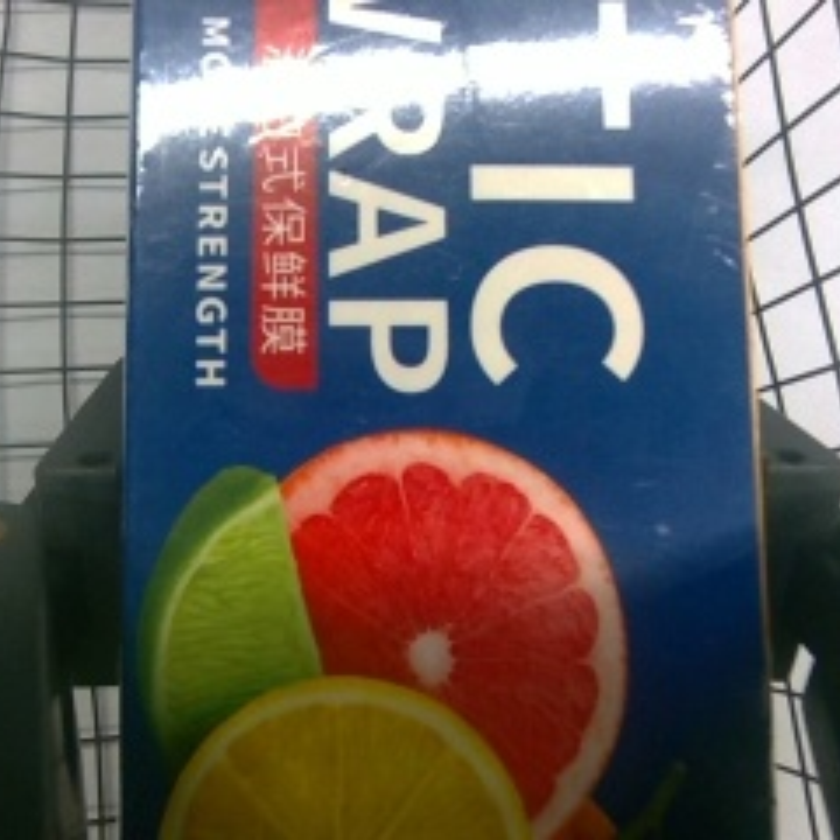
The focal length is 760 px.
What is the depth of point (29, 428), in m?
0.139
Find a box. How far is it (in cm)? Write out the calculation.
Position in the image: (442, 495)
Opposite edges: (127, 418), (750, 418)
Span in pixels = 750 - 127 = 623 px
Actual span ~ 4.8 cm
Depth = focal length * actual span / span in pixels = 760 * 4.8 / 623 = 5.9 cm
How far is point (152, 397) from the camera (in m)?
0.056
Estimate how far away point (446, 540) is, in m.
0.056
